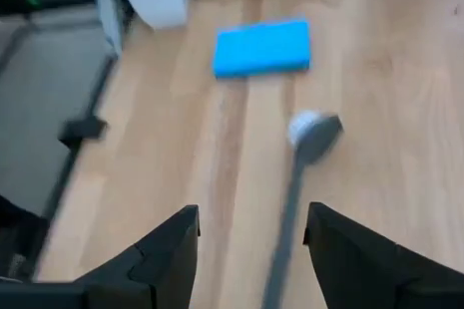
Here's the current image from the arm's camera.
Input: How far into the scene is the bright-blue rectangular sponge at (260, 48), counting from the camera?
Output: 348 mm
